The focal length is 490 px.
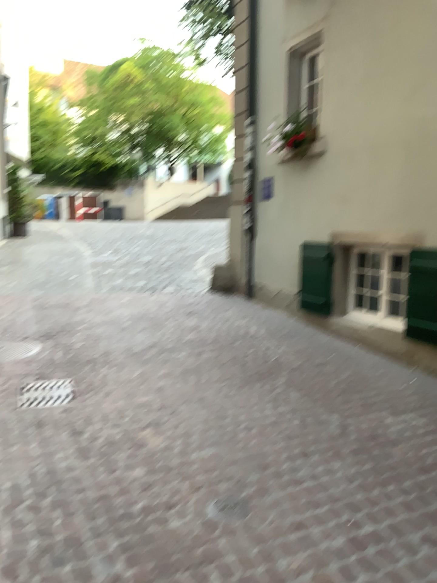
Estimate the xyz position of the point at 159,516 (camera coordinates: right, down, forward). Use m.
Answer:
(-0.29, 1.08, 2.32)

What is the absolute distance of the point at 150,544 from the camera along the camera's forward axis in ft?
7.01

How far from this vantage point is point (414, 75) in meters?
4.25

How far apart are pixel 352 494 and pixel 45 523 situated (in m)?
1.52

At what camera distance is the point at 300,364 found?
455 cm

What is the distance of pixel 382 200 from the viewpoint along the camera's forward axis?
4.72m

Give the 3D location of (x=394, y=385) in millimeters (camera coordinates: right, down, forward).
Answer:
(1440, 785, 4035)

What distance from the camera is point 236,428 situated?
326 cm

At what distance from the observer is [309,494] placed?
2.53 metres

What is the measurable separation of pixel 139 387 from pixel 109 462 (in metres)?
1.17

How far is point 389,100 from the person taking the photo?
14.9ft

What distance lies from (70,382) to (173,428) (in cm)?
120

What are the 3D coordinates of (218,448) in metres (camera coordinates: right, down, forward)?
(-0.01, 0.97, 2.98)

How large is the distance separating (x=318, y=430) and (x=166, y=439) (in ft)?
3.31

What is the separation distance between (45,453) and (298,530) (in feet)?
5.00

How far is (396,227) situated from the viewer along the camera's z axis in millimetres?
4633

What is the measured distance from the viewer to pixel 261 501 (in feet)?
8.09
